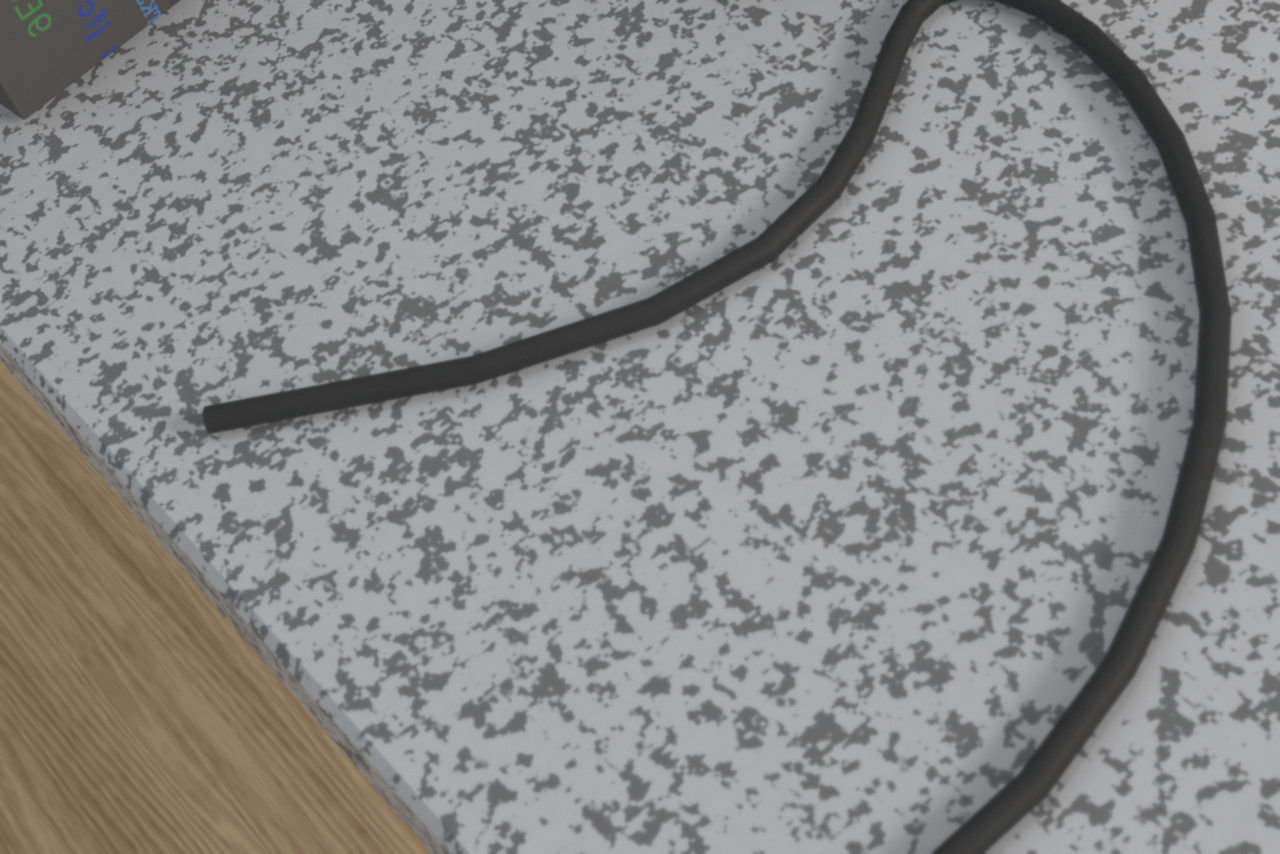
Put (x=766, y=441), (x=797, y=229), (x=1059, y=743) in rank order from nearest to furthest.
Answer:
(x=1059, y=743), (x=766, y=441), (x=797, y=229)

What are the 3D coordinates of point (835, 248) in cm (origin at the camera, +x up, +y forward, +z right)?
(3.2, 37.2, 3.5)

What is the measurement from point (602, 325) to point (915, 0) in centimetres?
9.3

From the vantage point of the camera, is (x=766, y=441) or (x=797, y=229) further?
(x=797, y=229)

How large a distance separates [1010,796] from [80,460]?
1237mm

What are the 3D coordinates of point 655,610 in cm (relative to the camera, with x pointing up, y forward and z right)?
(-2.9, 33.3, 0.2)

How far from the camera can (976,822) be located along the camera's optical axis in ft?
0.96

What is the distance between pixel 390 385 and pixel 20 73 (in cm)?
12.7

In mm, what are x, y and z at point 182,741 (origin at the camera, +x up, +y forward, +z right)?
(-194, 1288, -282)

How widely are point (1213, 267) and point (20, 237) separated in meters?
0.23

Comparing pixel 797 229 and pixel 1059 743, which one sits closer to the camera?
pixel 1059 743

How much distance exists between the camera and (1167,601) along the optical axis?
1.020 ft

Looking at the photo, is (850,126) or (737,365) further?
(850,126)

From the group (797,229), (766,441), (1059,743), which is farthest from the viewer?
(797,229)

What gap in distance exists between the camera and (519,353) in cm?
36.6

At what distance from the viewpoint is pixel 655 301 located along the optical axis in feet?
1.20

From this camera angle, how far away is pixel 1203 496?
32.0 cm

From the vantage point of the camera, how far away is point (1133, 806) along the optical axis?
29.6 cm

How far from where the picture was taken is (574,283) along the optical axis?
14.97 inches

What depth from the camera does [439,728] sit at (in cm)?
32.8

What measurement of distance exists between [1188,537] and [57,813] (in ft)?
3.53

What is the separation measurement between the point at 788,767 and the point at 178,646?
107.5 centimetres

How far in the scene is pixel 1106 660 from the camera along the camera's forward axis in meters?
0.30
